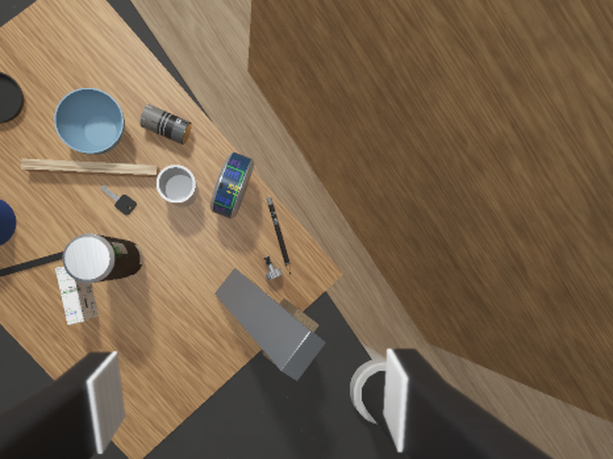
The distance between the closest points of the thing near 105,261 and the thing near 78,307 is 23mm.
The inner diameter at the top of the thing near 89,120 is 81mm.
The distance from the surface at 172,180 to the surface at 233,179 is 115mm.
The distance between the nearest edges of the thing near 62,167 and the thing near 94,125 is 10mm.
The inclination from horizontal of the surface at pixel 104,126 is 1 degree.
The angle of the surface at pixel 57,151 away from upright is 90 degrees.
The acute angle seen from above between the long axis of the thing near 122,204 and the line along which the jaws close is 39 degrees.
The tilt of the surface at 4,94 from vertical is 90 degrees.
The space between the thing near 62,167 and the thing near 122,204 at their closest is 15mm.
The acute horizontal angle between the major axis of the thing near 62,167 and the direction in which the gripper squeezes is 2 degrees.
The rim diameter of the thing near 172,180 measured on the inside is 43mm.
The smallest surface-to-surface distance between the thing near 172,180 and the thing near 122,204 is 41mm.
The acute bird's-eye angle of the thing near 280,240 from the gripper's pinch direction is 75 degrees.
